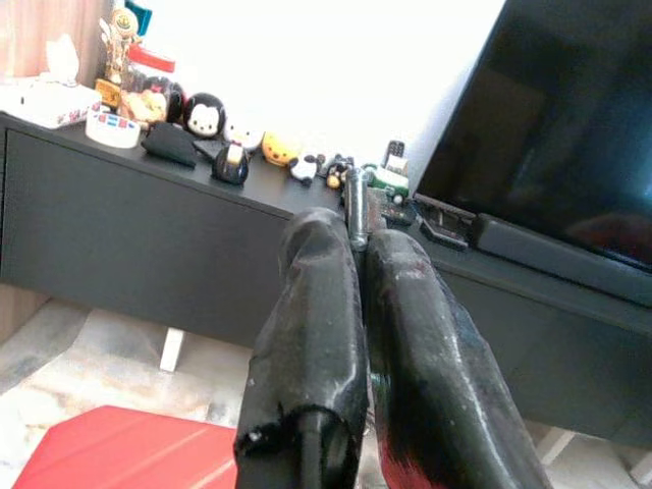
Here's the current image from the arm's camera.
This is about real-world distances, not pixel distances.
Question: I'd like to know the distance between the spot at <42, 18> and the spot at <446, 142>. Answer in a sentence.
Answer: A string stretched from the spot at <42, 18> to the spot at <446, 142> would measure 0.930 m.

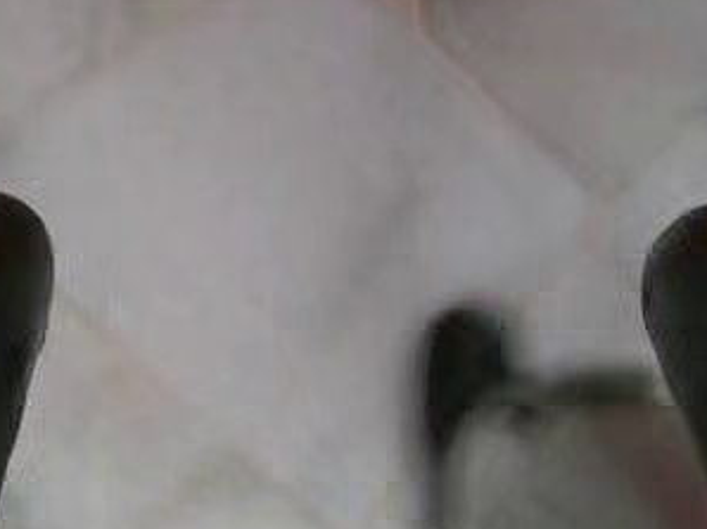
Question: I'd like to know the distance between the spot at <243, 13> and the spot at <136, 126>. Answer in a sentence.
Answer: A string stretched from the spot at <243, 13> to the spot at <136, 126> would measure 0.105 m.

